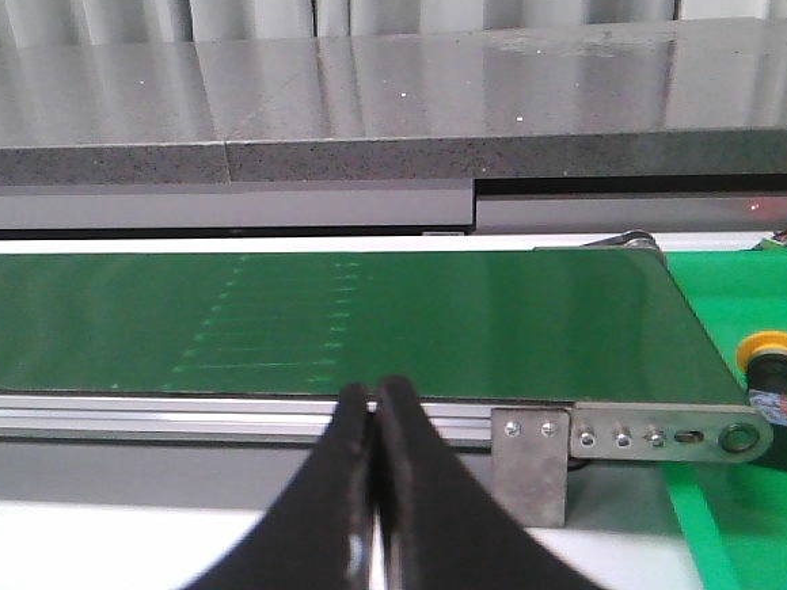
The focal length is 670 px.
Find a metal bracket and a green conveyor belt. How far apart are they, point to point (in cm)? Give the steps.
Metal bracket: at (536, 460), depth: about 30.4 cm
Green conveyor belt: at (307, 320), depth: about 37.1 cm
Offset in the image plane: about 12.3 cm
Depth offset = 37.1 - 30.4 = 6.7 cm
Straight-line distance = sqrt(offset in the image plane^2 + depth offset^2) = sqrt(12.3^2 + 6.7^2) = 14.0 cm
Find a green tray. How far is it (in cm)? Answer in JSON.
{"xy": [740, 524], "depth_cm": 31.4}
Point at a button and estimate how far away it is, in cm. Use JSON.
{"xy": [774, 370], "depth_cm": 36.5}
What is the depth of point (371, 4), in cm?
114.4
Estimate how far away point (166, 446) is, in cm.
39.0
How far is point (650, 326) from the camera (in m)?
0.347
